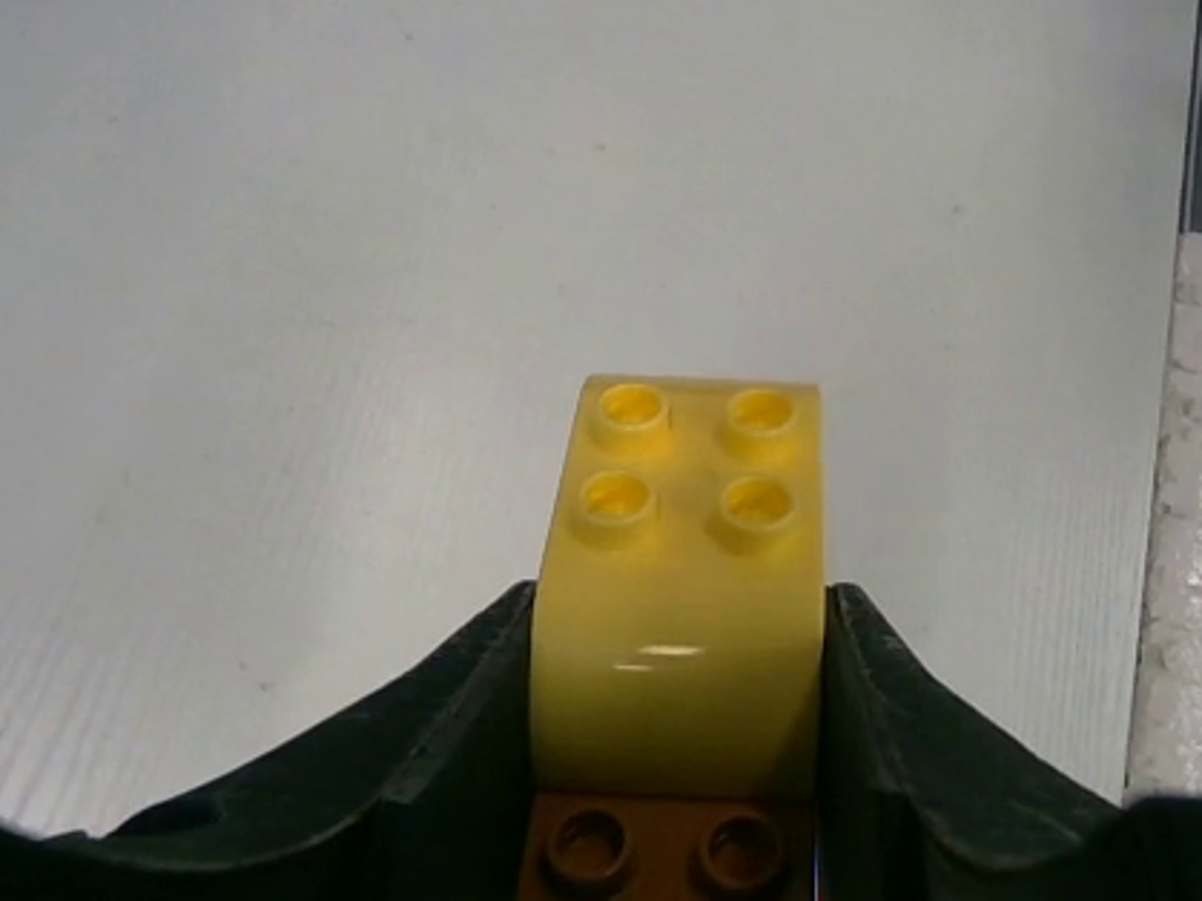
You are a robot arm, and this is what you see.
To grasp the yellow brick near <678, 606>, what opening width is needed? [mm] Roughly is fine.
Roughly 30 millimetres.
